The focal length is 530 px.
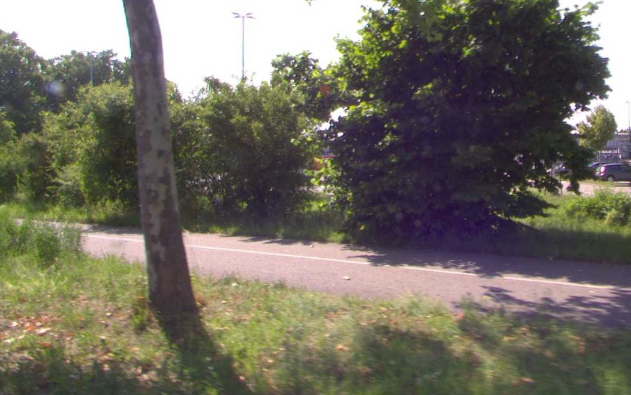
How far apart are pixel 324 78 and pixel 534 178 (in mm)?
5088

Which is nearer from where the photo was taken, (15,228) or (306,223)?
(15,228)

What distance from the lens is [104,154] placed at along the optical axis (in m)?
16.9

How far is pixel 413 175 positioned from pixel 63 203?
45.5 feet

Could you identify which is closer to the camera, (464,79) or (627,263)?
(627,263)

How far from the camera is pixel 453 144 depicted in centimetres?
1003

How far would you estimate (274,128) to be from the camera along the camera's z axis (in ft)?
45.8

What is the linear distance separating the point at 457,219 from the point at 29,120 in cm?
7990

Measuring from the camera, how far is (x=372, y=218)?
10.3 m

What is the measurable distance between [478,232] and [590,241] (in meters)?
2.12

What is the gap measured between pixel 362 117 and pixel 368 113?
2.07 ft

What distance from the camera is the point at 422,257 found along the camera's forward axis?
8.84 m

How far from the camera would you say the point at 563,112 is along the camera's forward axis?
1043 centimetres

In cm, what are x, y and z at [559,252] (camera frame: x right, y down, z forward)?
(401, 88, 831)

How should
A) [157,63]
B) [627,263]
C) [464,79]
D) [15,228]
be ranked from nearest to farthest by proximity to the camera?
[157,63] → [627,263] → [464,79] → [15,228]

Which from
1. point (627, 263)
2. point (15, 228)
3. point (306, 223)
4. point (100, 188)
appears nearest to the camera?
point (627, 263)

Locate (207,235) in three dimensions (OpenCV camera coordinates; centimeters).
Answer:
(-245, 84, 1271)

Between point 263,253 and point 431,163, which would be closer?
point 263,253

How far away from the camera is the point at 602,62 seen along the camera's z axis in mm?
8963

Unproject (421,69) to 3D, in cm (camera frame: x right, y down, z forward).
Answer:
(209, -244, 1017)

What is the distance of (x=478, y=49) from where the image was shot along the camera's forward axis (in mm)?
8256

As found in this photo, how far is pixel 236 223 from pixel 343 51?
544 centimetres

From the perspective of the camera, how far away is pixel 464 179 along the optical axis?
406 inches
